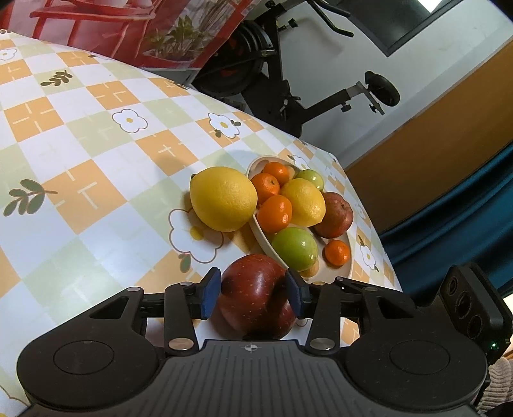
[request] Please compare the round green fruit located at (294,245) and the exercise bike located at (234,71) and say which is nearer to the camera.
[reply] The round green fruit
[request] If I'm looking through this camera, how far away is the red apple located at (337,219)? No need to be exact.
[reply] 309 millimeters
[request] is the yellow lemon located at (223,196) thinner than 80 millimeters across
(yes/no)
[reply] Yes
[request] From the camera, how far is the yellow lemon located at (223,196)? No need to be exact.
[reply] 193 millimeters
